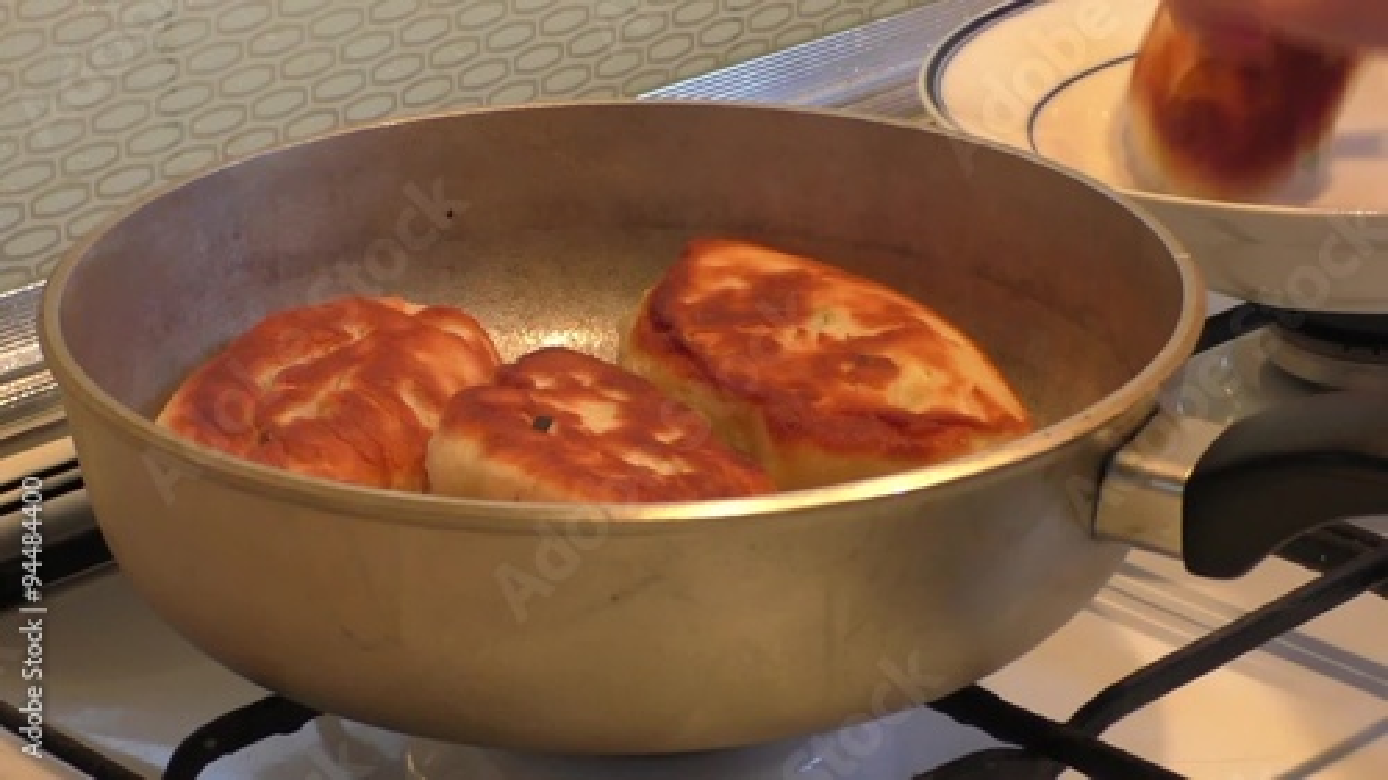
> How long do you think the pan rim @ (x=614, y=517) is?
Roughly 25.5 cm
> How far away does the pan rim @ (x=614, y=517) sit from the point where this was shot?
Roughly 68.5 cm
